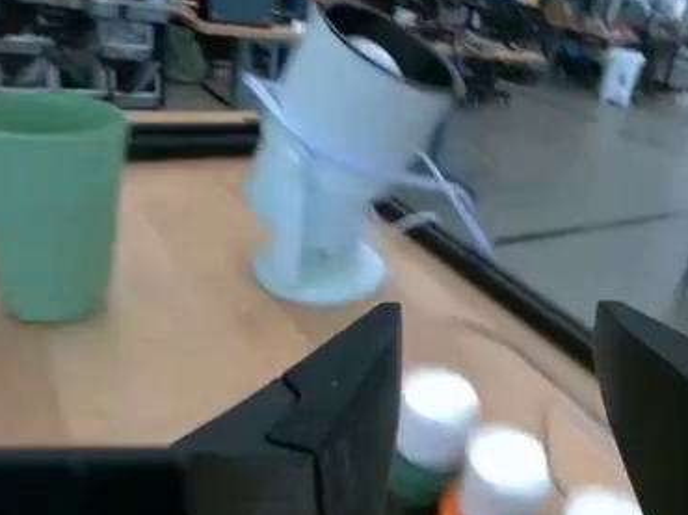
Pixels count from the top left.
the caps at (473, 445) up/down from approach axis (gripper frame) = down by 7.5 centimeters
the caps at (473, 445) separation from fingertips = 9.4 centimeters
